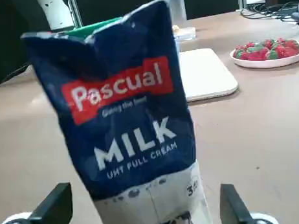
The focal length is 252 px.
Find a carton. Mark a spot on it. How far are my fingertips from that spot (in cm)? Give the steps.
Where the fingertips would meet: at (148, 185), depth ≈ 15.6 cm
Carton: at (132, 135), depth ≈ 13.0 cm
Ahead = object depth - fingertip depth = 13.0 - 15.6 = -2.6 cm
Right of the fingertips ≈ -0.7 cm
Down from the fingertips ≈ -3.5 cm
Straight-line distance = √(ahead² + right² + down²) = √((-2.6)² + (-0.7)² + (-3.5)²) = 4.4 cm
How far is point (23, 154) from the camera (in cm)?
42.3
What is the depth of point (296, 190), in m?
0.247
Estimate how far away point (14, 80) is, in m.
1.017
